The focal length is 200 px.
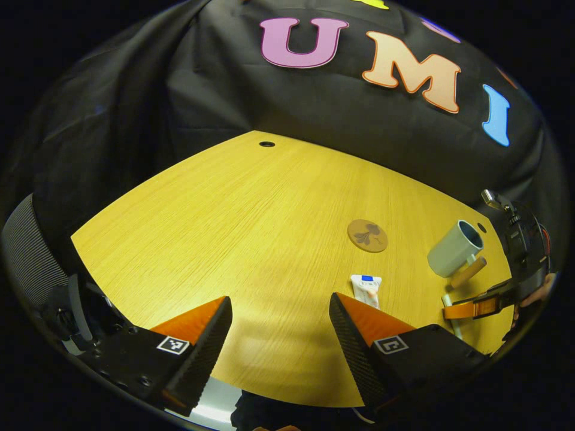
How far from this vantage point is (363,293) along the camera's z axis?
0.228m

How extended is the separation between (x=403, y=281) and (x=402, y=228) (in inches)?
6.06

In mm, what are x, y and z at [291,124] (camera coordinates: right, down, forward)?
(19, -390, 646)

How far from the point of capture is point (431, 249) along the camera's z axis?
31.1 centimetres

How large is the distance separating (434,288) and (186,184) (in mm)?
560

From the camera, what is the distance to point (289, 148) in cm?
62.2

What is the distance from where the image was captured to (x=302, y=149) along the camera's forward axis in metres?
0.628

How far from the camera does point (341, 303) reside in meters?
0.126

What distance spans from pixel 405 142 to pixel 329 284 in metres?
0.589

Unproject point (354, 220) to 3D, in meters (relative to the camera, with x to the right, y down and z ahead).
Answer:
(0.135, 0.011, 0.366)

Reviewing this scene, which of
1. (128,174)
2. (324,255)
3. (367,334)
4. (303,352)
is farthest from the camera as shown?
(128,174)

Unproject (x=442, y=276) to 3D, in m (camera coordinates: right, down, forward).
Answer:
(0.307, 0.131, 0.265)

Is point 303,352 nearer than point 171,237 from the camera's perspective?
Yes

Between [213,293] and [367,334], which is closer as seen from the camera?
[367,334]

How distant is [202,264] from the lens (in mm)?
241

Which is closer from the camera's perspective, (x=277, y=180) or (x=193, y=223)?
(x=193, y=223)

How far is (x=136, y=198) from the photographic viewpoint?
0.315m

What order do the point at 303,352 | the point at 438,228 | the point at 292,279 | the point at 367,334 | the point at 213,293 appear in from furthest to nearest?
the point at 438,228 → the point at 292,279 → the point at 213,293 → the point at 303,352 → the point at 367,334

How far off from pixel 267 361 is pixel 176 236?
0.800 feet

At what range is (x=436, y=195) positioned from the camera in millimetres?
548

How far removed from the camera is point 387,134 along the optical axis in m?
0.534

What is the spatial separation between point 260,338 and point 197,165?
18.36 inches

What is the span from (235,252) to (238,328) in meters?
0.126
